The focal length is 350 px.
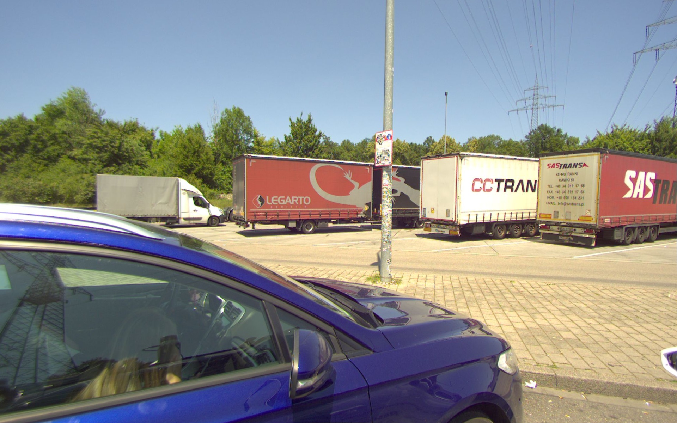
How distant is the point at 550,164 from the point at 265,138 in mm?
35174

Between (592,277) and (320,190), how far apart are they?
13686 millimetres

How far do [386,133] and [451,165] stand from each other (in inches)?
416

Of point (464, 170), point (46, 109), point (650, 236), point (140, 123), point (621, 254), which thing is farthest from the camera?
point (140, 123)

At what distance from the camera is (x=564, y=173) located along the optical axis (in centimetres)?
1518

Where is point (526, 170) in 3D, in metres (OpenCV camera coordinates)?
(9.82, -2.22, 18.35)

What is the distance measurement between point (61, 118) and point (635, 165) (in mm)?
51590

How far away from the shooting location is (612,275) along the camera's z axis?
8.00m

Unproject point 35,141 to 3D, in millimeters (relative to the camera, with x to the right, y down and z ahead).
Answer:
(-33605, -7715, 38178)

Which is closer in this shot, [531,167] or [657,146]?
[531,167]

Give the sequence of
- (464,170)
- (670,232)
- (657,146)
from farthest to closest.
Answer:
(657,146) → (670,232) → (464,170)

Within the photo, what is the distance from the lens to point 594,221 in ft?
47.0

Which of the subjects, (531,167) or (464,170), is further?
(531,167)

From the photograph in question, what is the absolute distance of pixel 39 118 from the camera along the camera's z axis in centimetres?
4218

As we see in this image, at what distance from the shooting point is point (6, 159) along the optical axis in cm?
3766

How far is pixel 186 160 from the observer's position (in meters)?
36.3

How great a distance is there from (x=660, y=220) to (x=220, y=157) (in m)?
41.9

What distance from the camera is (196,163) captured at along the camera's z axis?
36696 millimetres

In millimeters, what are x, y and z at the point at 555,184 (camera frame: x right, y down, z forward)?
(9622, -1279, 15593)

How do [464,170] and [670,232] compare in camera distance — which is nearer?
[464,170]

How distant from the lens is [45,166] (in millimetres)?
39010

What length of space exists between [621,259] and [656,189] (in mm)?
9166

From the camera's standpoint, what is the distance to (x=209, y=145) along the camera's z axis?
145 ft
